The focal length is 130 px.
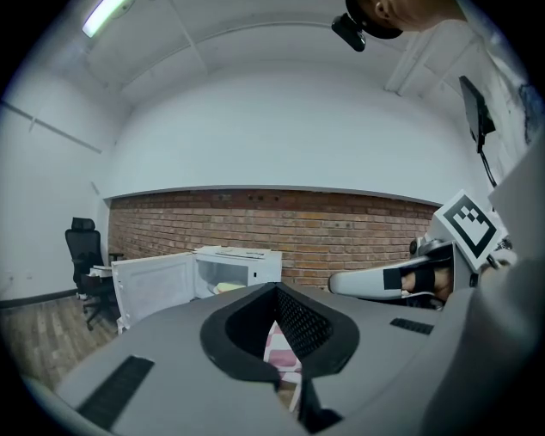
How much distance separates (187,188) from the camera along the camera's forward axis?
89.9cm

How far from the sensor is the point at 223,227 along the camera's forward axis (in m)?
0.95

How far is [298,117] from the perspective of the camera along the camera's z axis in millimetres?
802

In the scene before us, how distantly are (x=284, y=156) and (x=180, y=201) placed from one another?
96.1 centimetres

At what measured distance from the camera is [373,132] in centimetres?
72.9

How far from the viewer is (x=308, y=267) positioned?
861 millimetres

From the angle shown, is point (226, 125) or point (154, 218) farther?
point (154, 218)

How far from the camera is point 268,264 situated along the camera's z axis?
501mm

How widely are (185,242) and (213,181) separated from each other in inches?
23.04

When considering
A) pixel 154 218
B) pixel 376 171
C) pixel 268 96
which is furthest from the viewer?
pixel 154 218

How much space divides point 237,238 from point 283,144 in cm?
74.1

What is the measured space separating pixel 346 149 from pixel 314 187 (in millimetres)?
369

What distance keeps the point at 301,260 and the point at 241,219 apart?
520mm

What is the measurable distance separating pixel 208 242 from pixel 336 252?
0.96 meters

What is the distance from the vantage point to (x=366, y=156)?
2.391 ft

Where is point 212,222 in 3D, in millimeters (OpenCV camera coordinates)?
(-467, 34, 961)

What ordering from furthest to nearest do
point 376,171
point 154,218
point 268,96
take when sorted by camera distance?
point 154,218, point 268,96, point 376,171

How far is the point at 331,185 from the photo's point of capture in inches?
29.58

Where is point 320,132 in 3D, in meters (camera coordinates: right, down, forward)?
(0.333, -0.602, 0.776)

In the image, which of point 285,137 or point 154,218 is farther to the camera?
point 154,218

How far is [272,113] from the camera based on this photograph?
2.717ft

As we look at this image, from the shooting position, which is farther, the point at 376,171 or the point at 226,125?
the point at 226,125

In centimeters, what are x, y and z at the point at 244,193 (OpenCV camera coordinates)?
(-21.0, -18.1, 95.2)
